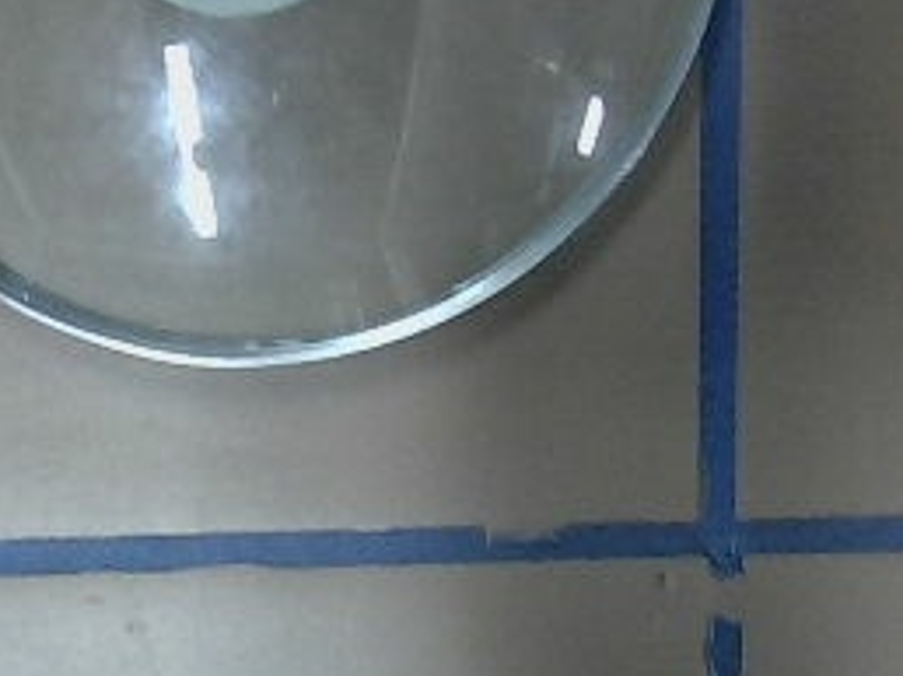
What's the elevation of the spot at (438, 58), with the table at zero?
0.0 cm
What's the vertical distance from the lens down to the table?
42.5 cm
